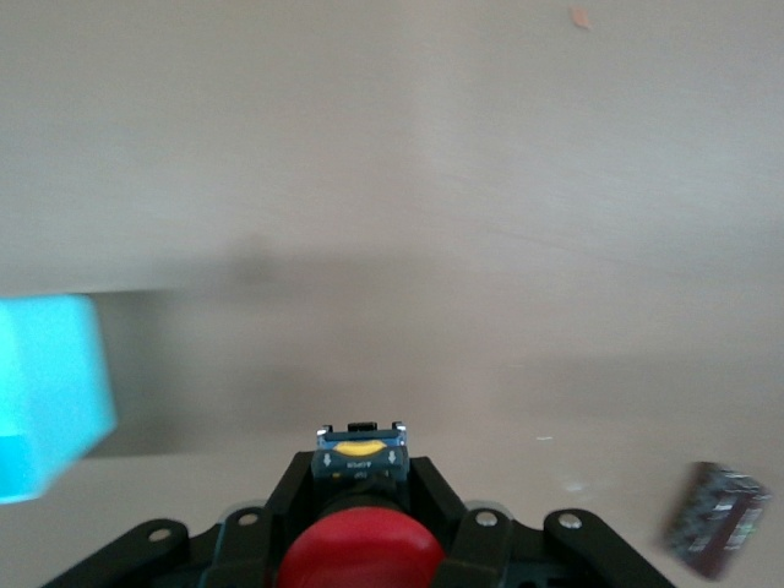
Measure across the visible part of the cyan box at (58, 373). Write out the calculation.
True span ≈ 10.3 cm
Endpoints: (58, 295), (58, 474)
Span in pixels = 474 − 295 = 179 px
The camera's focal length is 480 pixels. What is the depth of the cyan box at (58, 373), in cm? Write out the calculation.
Depth = focal length × true span / span in pixels = 480 × 10.3 / 179 = 27.6 cm
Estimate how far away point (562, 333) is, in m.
0.286
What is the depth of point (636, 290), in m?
0.280
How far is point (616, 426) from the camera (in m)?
0.293
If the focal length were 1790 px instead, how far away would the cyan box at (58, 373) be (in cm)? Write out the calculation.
Depth = focal length × true span / span in pixels = 1790 × 10.3 / 179 = 103.0 cm
